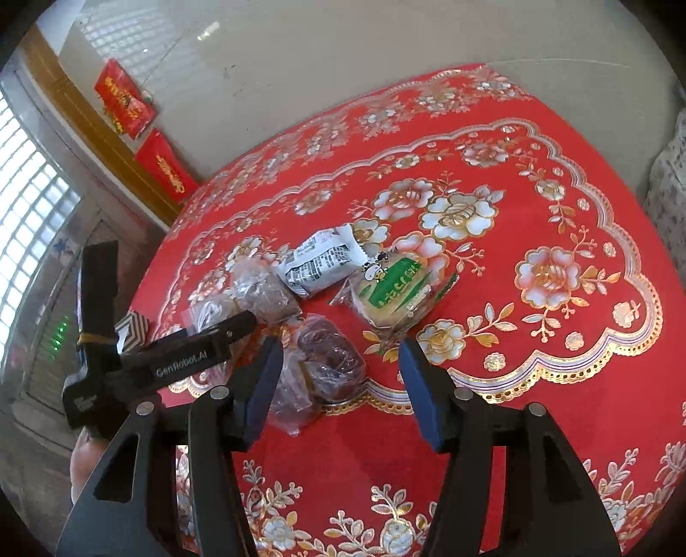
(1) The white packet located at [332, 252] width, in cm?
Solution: A grasp on the white packet located at [332, 252] requires a jaw opening of about 6.5 centimeters.
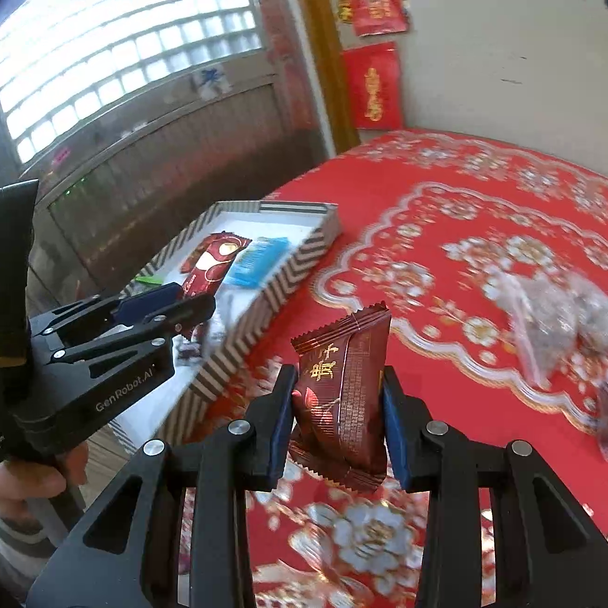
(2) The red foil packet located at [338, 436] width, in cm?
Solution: A grasp on the red foil packet located at [338, 436] requires a jaw opening of about 3.2 centimeters.
